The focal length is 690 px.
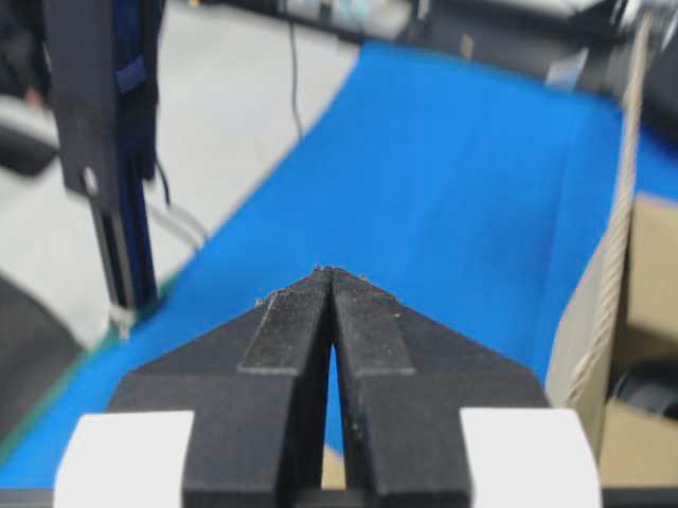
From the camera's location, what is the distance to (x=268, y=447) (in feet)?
0.26

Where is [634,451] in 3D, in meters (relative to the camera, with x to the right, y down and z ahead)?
(0.120, 0.075, 0.275)

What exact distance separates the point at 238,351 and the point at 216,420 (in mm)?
24

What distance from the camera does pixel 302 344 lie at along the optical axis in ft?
0.35

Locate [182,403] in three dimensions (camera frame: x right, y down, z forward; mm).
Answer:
(-19, 18, 88)

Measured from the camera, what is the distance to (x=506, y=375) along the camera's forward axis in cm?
9.4

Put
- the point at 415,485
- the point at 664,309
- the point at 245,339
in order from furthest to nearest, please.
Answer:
the point at 664,309, the point at 245,339, the point at 415,485

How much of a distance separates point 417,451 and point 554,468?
1.6 centimetres

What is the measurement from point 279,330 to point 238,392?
0.03 meters

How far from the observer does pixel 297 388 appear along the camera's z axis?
0.10 m

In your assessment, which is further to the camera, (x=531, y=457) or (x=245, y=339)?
(x=245, y=339)

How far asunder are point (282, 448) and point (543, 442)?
3.0 cm

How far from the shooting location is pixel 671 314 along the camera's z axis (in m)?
0.37

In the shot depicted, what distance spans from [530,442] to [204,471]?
0.04m

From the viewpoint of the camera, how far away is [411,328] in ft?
0.38

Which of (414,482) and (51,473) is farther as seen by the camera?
(51,473)

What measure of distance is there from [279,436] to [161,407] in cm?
1.7

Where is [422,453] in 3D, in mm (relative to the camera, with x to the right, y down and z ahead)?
(10, 22, 80)

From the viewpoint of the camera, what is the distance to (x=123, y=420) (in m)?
0.08

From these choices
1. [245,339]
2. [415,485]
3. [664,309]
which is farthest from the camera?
[664,309]

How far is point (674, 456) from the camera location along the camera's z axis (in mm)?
275

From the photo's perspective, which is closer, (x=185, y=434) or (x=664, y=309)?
(x=185, y=434)

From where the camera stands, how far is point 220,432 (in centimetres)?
8.2
